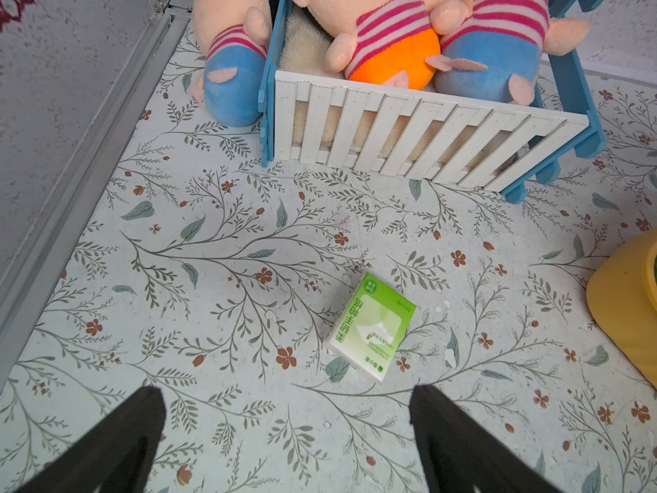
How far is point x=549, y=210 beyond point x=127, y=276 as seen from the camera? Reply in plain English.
by 9.7 cm
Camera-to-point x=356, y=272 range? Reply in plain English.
I'd say 28.5 cm.
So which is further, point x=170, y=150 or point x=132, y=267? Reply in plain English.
Farther: point x=170, y=150
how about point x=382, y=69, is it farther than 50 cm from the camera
no
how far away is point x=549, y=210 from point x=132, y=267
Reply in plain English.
The distance is about 45.1 cm.
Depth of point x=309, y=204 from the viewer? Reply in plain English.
Somewhere near 30.2 cm.
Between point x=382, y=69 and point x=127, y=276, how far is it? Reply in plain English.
The distance is about 30.4 cm.
